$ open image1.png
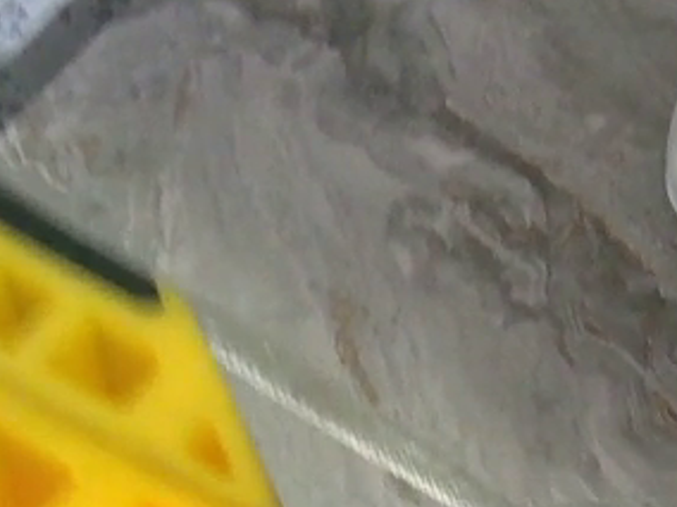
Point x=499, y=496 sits 36.9 centimetres from the camera.
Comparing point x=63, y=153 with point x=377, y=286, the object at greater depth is point x=63, y=153.
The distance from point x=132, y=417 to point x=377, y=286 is 36.2 centimetres.
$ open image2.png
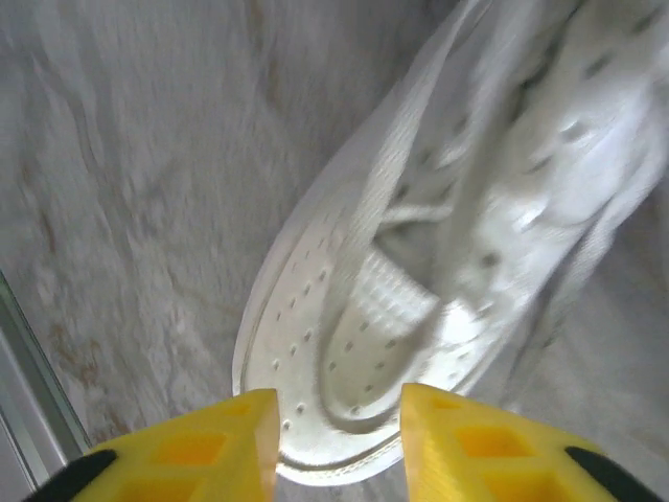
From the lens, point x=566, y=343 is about 16.8 centimetres away.
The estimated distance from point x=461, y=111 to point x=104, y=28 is 22.9 centimetres.
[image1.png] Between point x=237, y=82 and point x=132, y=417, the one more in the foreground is point x=132, y=417.
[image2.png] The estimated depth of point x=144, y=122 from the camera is 21.8 centimetres.
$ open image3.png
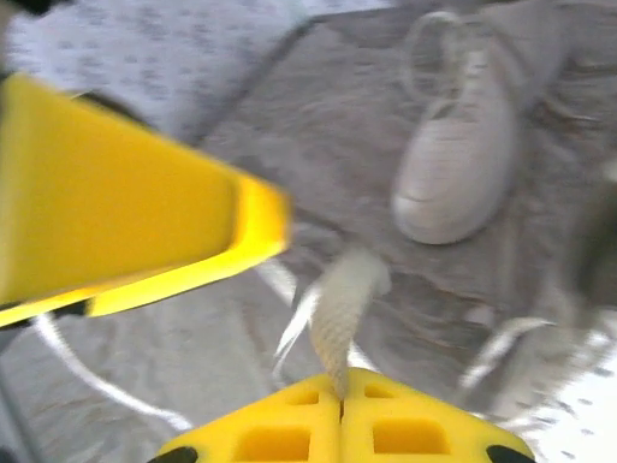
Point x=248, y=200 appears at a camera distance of 9.4 centimetres.
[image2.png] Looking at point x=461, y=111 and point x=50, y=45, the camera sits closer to point x=461, y=111.
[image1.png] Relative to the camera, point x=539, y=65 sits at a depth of 49.1 centimetres.
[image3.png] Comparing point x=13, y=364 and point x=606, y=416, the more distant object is point x=13, y=364.
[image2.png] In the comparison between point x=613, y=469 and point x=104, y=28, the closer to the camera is point x=613, y=469.
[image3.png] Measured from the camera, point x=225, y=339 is 44.1 centimetres away.
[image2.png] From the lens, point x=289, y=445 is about 12.5 centimetres away.
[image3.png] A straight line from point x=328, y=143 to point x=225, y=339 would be 26.0 centimetres long.
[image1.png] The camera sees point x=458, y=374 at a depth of 41.3 centimetres.
